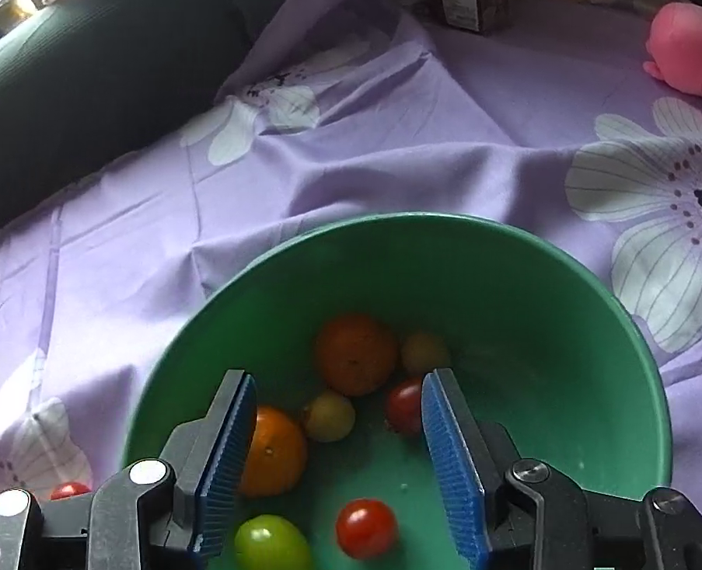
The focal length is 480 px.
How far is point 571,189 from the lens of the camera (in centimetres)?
27.6

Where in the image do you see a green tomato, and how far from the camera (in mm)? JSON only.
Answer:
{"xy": [277, 559], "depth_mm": 176}

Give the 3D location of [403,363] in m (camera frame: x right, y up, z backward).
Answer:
(0.026, -0.039, -0.233)

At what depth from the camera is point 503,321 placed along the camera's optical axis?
0.207 meters

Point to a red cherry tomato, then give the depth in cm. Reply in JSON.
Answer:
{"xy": [405, 405], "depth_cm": 21.2}

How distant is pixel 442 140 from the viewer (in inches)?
13.47

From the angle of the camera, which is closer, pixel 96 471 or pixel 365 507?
pixel 365 507

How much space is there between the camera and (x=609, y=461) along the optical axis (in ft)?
0.493

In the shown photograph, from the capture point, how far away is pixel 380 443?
0.735 ft

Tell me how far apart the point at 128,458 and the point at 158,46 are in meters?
0.483

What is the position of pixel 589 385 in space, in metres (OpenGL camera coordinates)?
(0.093, -0.040, -0.168)

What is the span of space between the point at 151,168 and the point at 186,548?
46.1cm

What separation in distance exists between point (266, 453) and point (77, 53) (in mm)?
516

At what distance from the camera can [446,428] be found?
9.6cm

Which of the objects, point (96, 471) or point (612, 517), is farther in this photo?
point (96, 471)

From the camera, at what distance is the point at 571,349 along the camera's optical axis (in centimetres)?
17.5

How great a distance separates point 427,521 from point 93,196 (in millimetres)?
459

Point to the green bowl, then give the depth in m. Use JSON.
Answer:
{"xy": [619, 347], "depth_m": 0.144}

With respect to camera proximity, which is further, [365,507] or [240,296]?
[240,296]

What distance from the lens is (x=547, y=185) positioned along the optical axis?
0.278 m
